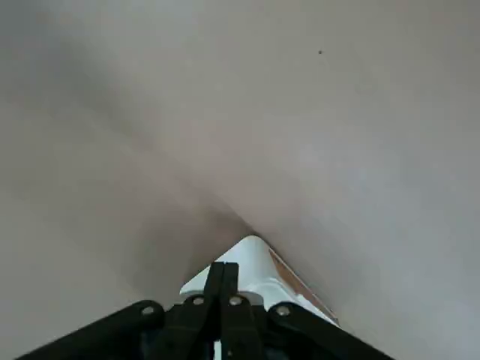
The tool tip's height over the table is 19.6 cm.
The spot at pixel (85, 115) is 0.0 cm above the table.
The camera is 32.9 cm above the table.
